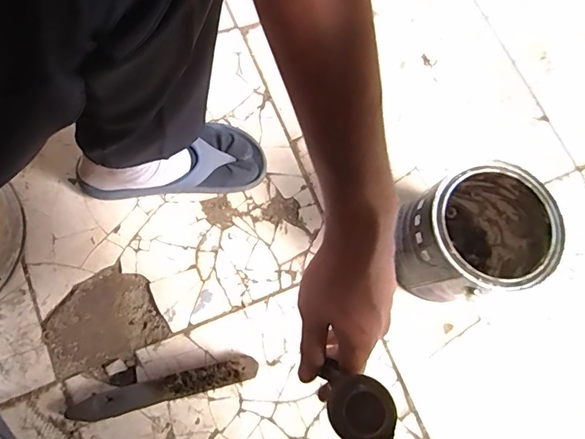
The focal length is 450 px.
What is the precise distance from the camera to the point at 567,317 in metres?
0.679

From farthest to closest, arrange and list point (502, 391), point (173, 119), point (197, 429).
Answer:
point (502, 391) > point (197, 429) > point (173, 119)

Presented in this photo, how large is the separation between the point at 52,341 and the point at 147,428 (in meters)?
0.163

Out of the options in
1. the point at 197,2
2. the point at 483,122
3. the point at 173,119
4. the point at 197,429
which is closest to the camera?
the point at 197,2

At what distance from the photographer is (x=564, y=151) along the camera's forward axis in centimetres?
73.8

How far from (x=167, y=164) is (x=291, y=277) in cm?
23.1

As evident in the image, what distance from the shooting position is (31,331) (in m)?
0.539

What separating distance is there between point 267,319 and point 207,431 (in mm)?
158

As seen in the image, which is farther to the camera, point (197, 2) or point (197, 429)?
point (197, 429)

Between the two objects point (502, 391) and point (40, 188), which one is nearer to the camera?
point (40, 188)

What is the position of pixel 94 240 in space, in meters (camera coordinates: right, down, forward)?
(-0.270, 0.029, 0.584)

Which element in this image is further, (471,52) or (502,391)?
(471,52)

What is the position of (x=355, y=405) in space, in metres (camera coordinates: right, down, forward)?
(0.037, 0.112, 0.281)

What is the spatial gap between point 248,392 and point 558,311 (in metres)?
0.446

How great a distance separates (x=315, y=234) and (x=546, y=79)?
46.2 centimetres

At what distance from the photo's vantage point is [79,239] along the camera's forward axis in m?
0.579

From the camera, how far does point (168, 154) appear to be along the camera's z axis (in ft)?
1.651

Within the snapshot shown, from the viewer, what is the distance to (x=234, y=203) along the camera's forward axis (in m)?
0.642

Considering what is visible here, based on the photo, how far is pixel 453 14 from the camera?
2.576ft

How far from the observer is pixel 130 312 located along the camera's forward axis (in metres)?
0.585

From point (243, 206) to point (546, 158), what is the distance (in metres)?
0.469

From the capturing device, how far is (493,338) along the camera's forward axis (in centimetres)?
65.3

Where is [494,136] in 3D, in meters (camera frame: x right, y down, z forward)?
(0.309, -0.129, 0.740)
